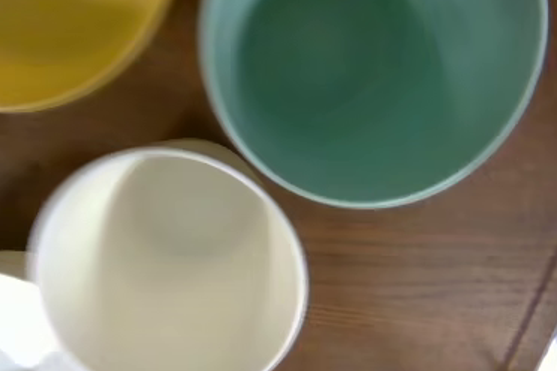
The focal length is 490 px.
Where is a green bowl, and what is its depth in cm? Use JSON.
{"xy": [372, 63], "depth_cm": 18.4}
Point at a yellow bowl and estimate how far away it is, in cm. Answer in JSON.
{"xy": [2, 38], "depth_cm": 18.7}
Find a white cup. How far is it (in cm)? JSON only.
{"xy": [168, 265], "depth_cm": 21.5}
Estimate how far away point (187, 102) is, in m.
0.198
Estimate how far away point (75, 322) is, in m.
0.153
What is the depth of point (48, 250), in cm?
14.1
